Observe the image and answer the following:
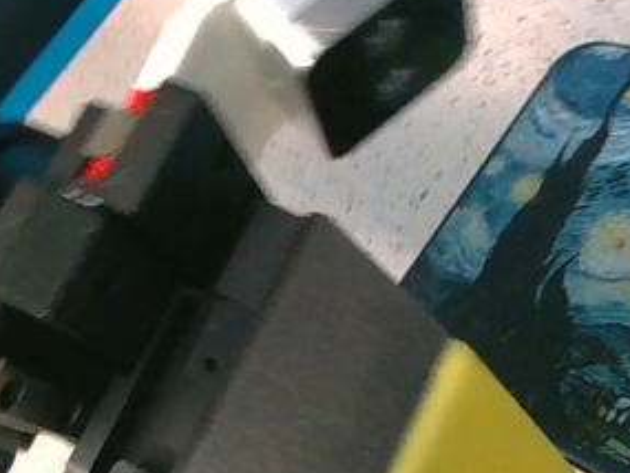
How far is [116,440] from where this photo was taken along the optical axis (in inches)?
6.00

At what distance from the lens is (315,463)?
0.458ft

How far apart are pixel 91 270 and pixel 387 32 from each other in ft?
0.258

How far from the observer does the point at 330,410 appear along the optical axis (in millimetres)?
142

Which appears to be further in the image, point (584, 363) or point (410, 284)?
point (410, 284)

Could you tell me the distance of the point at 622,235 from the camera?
10.04 inches

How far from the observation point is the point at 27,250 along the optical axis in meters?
0.136

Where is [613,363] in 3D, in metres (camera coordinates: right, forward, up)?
(0.081, 0.235, -0.035)

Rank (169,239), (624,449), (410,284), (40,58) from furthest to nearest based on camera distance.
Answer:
(40,58), (410,284), (624,449), (169,239)

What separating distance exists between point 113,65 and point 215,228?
20.80 inches

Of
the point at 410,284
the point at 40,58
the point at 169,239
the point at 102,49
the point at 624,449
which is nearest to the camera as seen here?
the point at 169,239

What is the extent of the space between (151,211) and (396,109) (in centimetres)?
8.0

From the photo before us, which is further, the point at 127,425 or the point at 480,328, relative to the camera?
the point at 480,328

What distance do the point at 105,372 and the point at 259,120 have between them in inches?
2.56

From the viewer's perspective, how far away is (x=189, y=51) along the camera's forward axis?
0.171 metres

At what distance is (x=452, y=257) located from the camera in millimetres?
286

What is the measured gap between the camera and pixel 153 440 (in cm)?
15.2

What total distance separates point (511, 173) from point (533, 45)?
158mm

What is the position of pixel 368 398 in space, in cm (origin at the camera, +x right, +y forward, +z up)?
(0.9, 14.2, -2.7)

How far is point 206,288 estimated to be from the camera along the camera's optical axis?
0.160 m

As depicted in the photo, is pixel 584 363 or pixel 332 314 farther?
pixel 584 363

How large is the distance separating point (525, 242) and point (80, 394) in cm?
16.2

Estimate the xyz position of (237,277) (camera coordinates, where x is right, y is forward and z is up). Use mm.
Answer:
(-14, 159, -8)
